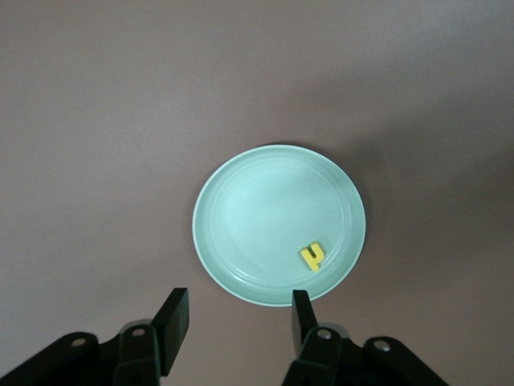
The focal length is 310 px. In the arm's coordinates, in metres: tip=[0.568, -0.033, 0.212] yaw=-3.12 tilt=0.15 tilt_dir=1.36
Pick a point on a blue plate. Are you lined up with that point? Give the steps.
Blue plate: pixel (275, 200)
Going straight down, the gripper lands at: (257, 205)
Error right in the picture: about 0.022 m
Error up in the picture: about 0.006 m
Picture right, in the arm's axes = (cos(yaw), sin(yaw)) = (cos(-3.12), sin(-3.12)) = (-1.000, -0.022)
Picture up, in the arm's axes = (-sin(yaw), cos(yaw)) = (0.022, -1.000)
Move = error right * picture right + error up * picture up = 0.022 * (-1.000, -0.022) + 0.006 * (0.022, -1.000) = (-0.022, -0.006) m
New position = tip + move = (0.568, -0.033) + (-0.022, -0.006) = (0.546, -0.039) m
Distance to move = sqrt((-0.022)^2 + (-0.006)^2) = 0.023 m
Lined up (within 0.02 m)? 0.023 >= 0.02, so no
